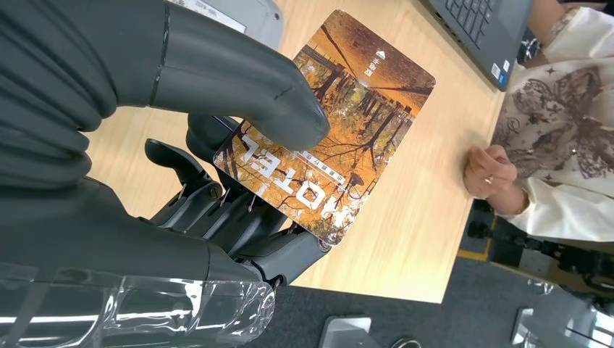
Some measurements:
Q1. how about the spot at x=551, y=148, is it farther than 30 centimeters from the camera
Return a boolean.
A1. True

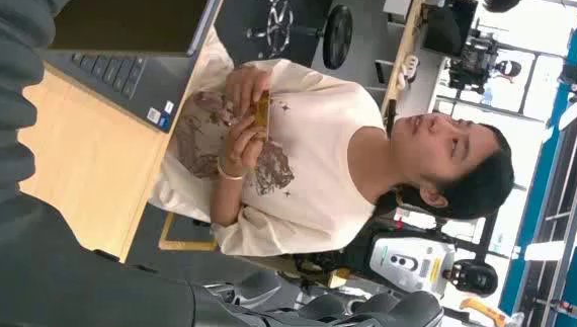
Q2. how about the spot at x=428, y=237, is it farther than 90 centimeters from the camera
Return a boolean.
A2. True

